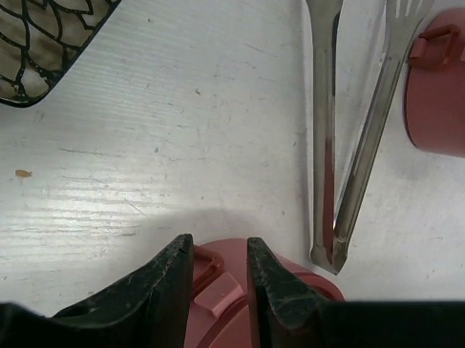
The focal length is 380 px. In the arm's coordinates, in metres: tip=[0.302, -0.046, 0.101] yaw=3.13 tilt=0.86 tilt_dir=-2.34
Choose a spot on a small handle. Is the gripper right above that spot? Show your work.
Small handle: pixel (451, 30)
Going straight down, the gripper lands at: (127, 194)
Error right in the picture ≈ 0.280 m
Error up in the picture ≈ 0.107 m
Picture right, in the arm's axes = (cos(yaw), sin(yaw)) = (cos(3.13), sin(3.13)) = (-1.000, 0.012)
Picture up, in the arm's axes = (-sin(yaw), cos(yaw)) = (-0.012, -1.000)
Move = error right * picture right + error up * picture up = 0.280 * (-1.000, 0.012) + 0.107 * (-0.012, -1.000) = (-0.281, -0.104) m
Target = tip + move = (0.302, -0.046) + (-0.281, -0.104) = (0.021, -0.150) m
Length of the move = sqrt((-0.281)^2 + (-0.104)^2) = 0.300 m
Lined up (within 0.02 m)? 0.300 >= 0.02, so no
